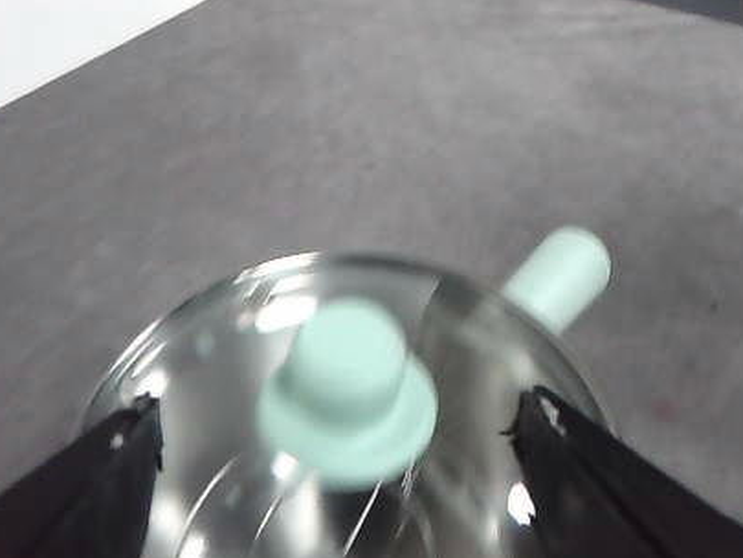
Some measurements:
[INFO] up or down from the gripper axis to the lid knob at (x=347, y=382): Down.
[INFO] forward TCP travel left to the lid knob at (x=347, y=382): 7.8 cm.
